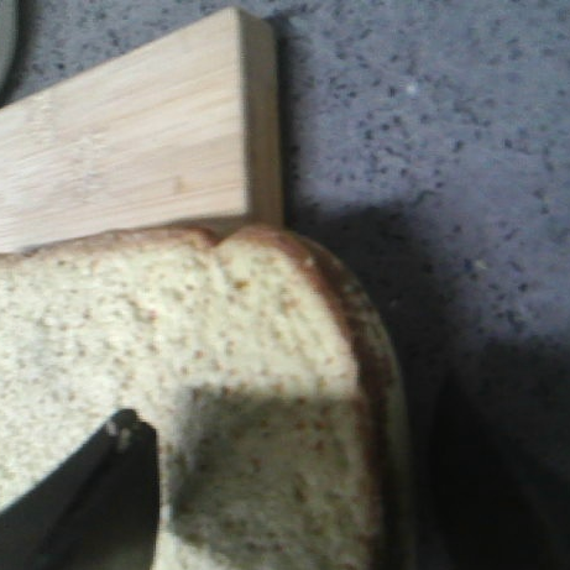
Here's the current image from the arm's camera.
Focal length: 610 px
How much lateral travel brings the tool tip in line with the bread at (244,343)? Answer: left 1.0 cm
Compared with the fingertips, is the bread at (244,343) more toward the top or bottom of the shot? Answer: top
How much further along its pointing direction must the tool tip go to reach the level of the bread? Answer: 1.9 cm
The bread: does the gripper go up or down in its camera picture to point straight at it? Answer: up
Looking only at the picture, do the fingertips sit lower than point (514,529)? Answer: no
